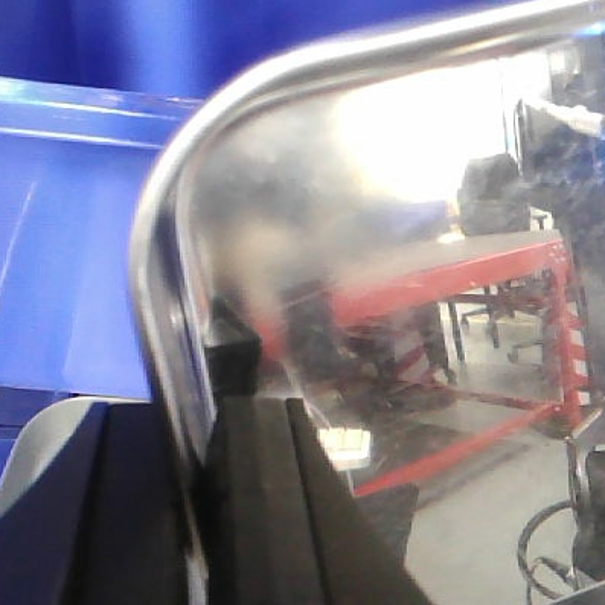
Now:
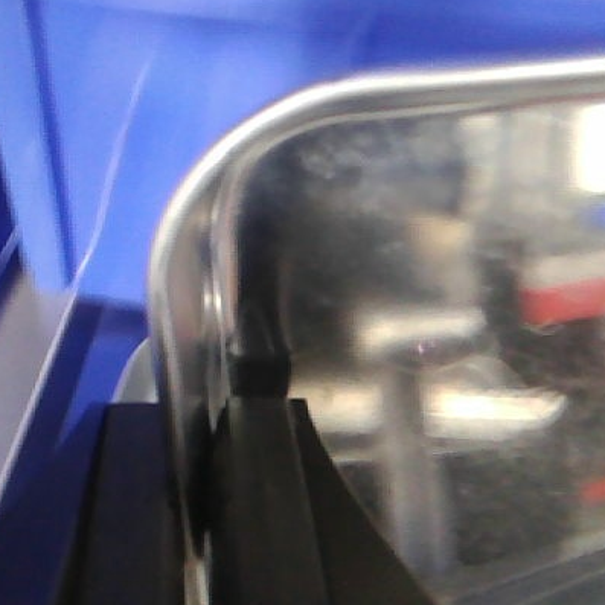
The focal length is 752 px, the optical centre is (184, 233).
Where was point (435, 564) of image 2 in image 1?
hidden
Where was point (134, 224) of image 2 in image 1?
[22, 318]
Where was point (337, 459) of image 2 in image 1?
hidden
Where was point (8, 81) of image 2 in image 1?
out of view
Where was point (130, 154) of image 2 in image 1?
[17, 260]
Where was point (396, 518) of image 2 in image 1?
hidden
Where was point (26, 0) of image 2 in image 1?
out of view
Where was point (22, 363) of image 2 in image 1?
out of view
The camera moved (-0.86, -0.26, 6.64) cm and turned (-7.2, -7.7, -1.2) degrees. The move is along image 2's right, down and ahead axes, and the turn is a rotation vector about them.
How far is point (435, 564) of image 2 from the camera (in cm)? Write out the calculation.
Match in image 1: hidden, so can't triangulate
Depth by eye ≈ 15.3 cm
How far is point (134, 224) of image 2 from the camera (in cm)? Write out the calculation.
Match in image 1: (22, 318)
Lens distortion: small
Corrected for the turn = (22, 318) rotated by (7.2, 7.7, 1.2) degrees = (125, 220)
Shift in x = 125 − 134 = -9 px, too small to triangulate
Depth by eye ≈ 30.1 cm
